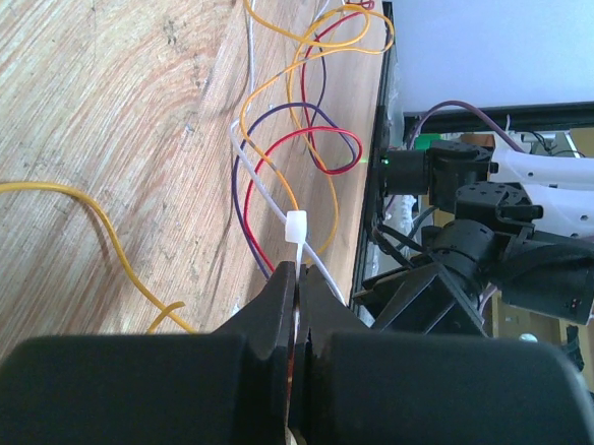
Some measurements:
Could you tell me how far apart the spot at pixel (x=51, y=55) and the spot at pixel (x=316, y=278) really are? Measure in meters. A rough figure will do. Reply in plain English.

I'd say 0.10m.

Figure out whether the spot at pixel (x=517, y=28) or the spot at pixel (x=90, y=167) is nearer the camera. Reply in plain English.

The spot at pixel (x=90, y=167) is the nearer one.

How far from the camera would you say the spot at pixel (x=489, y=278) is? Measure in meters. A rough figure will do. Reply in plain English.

Its depth is about 0.32m.

